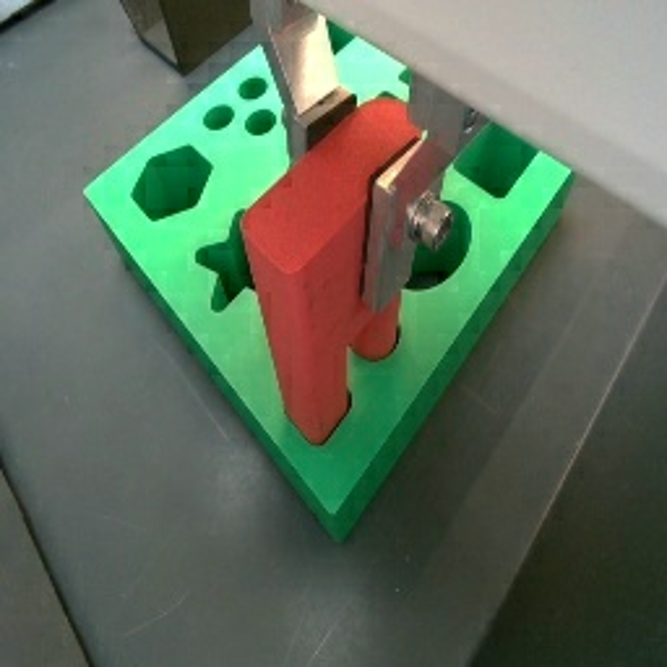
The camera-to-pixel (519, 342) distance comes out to 25 centimeters.
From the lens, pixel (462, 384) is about 24 centimeters away.
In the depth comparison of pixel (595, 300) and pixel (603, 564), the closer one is pixel (603, 564).
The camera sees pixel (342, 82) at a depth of 29 centimeters.
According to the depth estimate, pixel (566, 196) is 27 centimeters from the camera.
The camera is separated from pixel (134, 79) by 40 centimeters.
